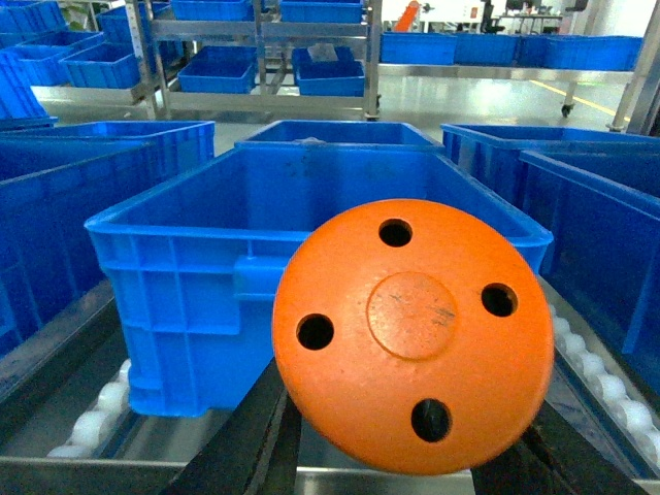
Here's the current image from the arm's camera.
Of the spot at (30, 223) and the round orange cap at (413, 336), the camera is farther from the spot at (30, 223).
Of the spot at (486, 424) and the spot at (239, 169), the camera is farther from the spot at (239, 169).
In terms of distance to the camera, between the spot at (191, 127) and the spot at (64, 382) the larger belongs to the spot at (191, 127).
